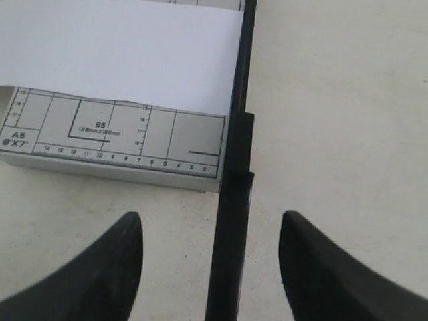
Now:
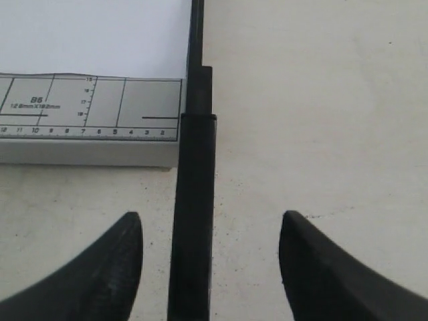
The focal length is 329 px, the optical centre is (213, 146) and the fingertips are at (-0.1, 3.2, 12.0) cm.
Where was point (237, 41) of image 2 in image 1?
[279, 66]
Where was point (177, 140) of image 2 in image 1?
[217, 177]
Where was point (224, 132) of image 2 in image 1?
[256, 163]
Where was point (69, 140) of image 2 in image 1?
[127, 167]
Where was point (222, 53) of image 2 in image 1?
[264, 77]
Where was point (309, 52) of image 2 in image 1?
[344, 84]
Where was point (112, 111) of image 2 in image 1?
[163, 143]
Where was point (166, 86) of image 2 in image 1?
[211, 122]
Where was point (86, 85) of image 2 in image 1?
[142, 114]
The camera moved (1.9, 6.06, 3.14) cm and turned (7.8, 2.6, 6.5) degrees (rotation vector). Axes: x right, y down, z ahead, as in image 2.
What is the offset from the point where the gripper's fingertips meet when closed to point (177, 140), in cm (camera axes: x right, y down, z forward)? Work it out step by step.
Same point in image 1: (217, 177)
Lens distortion: small
With the camera's turn undone = (217, 177) rotated by (-7.8, -2.6, -6.5) degrees = (208, 223)
Disparity in y = 223 - 140 = 83 px
Pixels from centre = 223 - 146 = 77 px
Depth = (focal length * move down - pixels from centre * move ahead) / disparity = (329 * 6.06 - 77 * 3.14) / 83 = (1993.74 - 241.78) / 83 = 1751.96 / 83 = 21.1 cm
Right of the camera = (x - centre x) * depth / focal length = (177 - 213) * 21.1 / 329 = -2.3 cm
Down from the camera = (y - centre y) * depth / focal length = (140 - 146) * 21.1 / 329 = -0.4 cm
Offset = (right, down, depth) - fingertips = (-2.3, -0.4, 21.1) - (-0.1, 3.2, 12.0) = (-2.2, -3.6, 9.1) cm
Would closing now pinch that exact spot? no
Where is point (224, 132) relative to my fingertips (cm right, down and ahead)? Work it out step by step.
Same point in image 1: (256, 163)
Lens distortion: small
With the camera's turn undone = (256, 163) rotated by (-7.8, -2.6, -6.5) degrees = (246, 204)
Disparity in y = 204 - 132 = 72 px
Pixels from centre = 204 - 146 = 58 px
Depth = (focal length * move down - pixels from centre * move ahead) / disparity = (329 * 6.06 - 58 * 3.14) / 72 = (1993.74 - 182.12) / 72 = 1811.62 / 72 = 25.2 cm
Right of the camera = (x - centre x) * depth / focal length = (224 - 213) * 25.2 / 329 = 0.8 cm
Down from the camera = (y - centre y) * depth / focal length = (132 - 146) * 25.2 / 329 = -1.1 cm
Offset = (right, down, depth) - fingertips = (0.8, -1.1, 25.2) - (-0.1, 3.2, 12.0) = (0.9, -4.3, 13.2) cm
Would closing now pinch that exact spot? no
